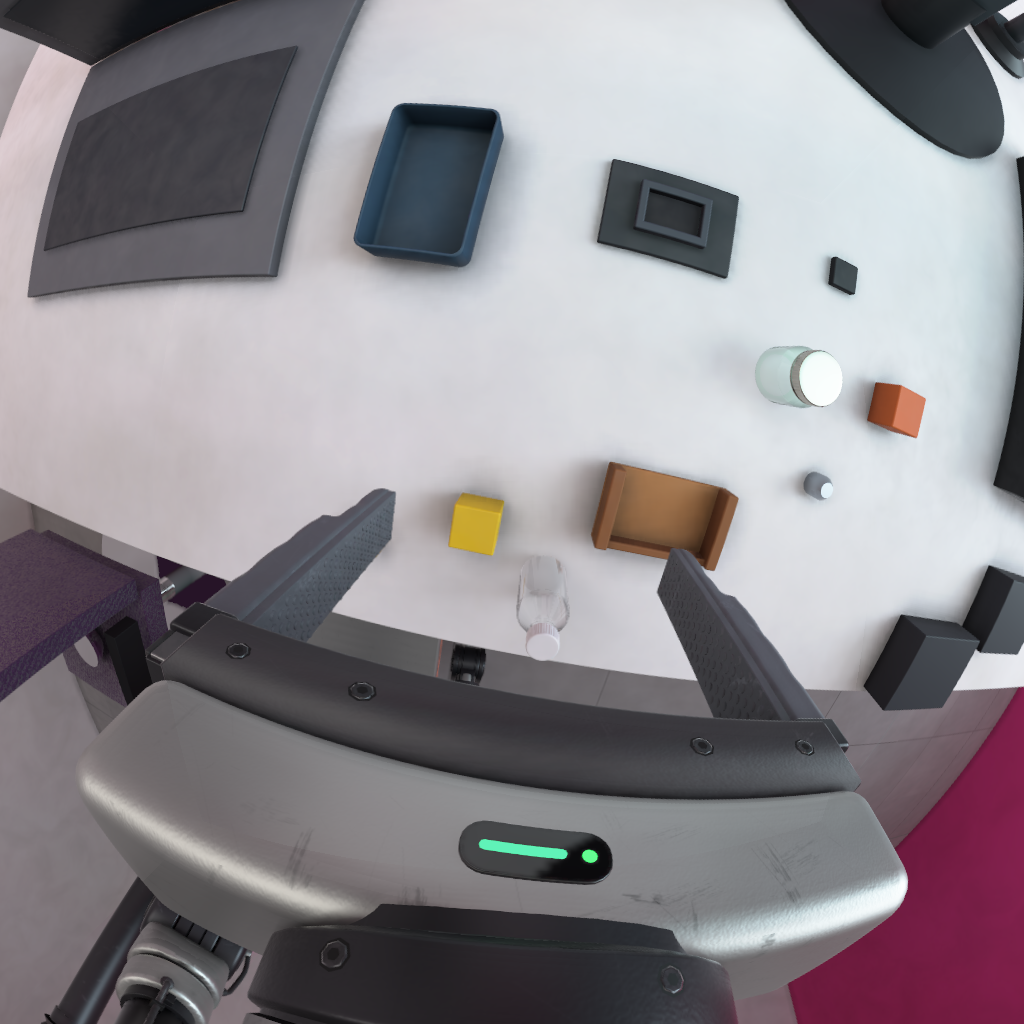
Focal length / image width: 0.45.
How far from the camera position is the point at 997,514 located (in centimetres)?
39.4

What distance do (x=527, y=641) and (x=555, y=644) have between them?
0.070ft

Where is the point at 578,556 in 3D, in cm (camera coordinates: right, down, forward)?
(6.6, 4.4, 45.1)

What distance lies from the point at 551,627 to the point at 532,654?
2.5cm

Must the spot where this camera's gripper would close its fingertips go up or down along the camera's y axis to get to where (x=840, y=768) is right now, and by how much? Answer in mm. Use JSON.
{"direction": "down", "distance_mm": 34}

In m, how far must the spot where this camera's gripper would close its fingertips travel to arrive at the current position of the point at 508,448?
0.23

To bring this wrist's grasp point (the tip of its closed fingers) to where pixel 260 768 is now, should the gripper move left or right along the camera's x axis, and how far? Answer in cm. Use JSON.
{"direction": "left", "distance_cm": 4.1}

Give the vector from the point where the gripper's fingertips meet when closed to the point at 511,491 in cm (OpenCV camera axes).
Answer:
(-0.9, -3.4, 22.8)

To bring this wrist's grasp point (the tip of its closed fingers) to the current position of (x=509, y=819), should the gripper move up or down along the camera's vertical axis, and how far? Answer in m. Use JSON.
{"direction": "down", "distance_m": 0.025}

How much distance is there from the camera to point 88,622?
62.0 centimetres

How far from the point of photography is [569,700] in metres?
1.43

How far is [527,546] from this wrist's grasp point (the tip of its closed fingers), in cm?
24.4

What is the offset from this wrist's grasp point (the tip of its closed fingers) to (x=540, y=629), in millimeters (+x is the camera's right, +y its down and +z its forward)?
(13, 74, 131)

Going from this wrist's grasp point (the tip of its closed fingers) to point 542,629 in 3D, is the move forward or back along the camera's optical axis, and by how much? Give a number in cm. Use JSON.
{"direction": "forward", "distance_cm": 13.0}

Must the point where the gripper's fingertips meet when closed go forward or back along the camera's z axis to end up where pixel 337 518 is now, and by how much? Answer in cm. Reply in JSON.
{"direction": "back", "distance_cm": 4.8}

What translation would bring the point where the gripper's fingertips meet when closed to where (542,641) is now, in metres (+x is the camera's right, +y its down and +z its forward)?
(0.014, 0.083, 0.126)

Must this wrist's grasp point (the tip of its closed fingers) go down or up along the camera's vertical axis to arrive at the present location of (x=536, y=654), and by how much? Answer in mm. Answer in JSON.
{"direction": "down", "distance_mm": 94}

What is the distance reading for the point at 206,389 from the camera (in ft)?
1.38

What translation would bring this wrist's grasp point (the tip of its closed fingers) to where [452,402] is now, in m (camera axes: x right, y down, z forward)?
(-0.064, -0.116, 0.205)

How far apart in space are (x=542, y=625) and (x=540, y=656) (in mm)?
24
